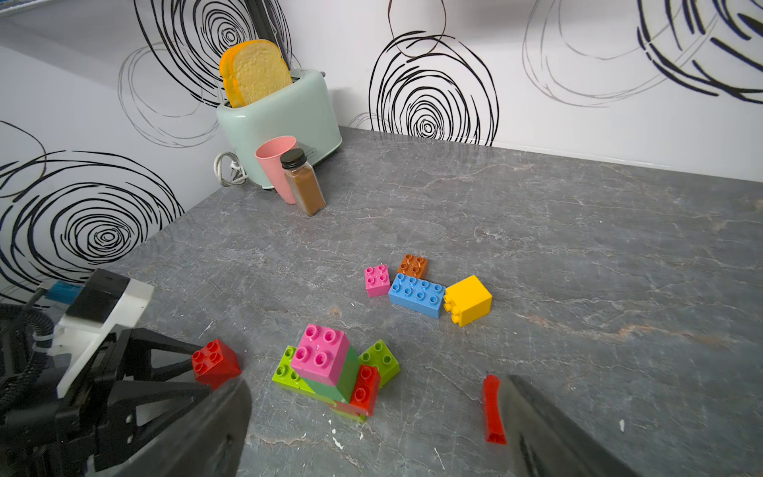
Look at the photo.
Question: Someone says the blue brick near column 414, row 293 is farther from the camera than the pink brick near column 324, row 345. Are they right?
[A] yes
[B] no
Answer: [A]

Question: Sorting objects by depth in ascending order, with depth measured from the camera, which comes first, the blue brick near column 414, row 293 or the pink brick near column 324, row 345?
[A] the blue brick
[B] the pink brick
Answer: [B]

